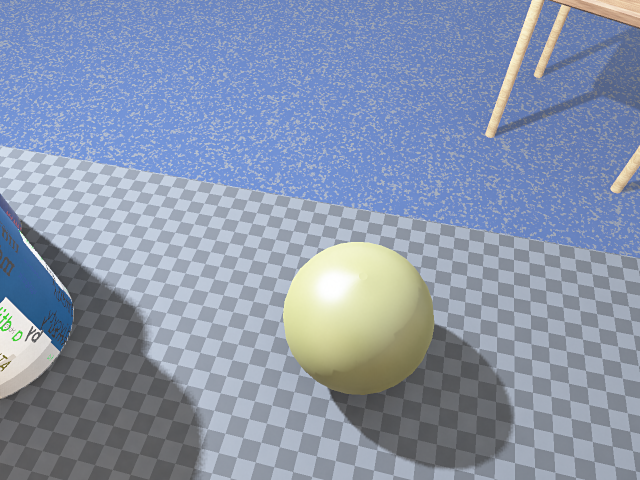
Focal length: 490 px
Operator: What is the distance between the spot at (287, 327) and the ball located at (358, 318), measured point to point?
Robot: approx. 3.6 cm
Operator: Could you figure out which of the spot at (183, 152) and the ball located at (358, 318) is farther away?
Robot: the spot at (183, 152)
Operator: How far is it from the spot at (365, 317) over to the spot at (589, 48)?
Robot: approx. 200.2 cm
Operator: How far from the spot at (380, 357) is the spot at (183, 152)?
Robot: approx. 137.3 cm
